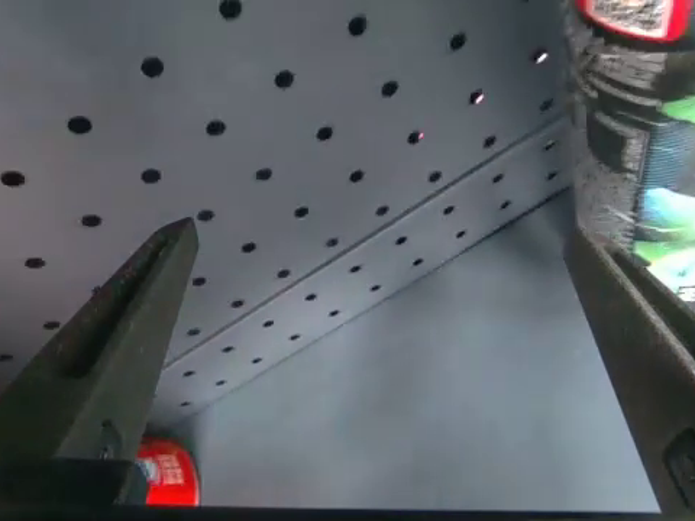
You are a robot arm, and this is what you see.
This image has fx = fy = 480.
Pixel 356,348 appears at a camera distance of 24 centimeters.
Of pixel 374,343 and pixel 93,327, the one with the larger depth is pixel 374,343.
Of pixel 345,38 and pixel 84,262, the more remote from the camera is pixel 84,262.
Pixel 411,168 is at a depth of 19 centimeters.
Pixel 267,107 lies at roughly 14 centimeters from the camera.
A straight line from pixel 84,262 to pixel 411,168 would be 12 centimeters long.
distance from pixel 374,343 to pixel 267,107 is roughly 14 centimeters
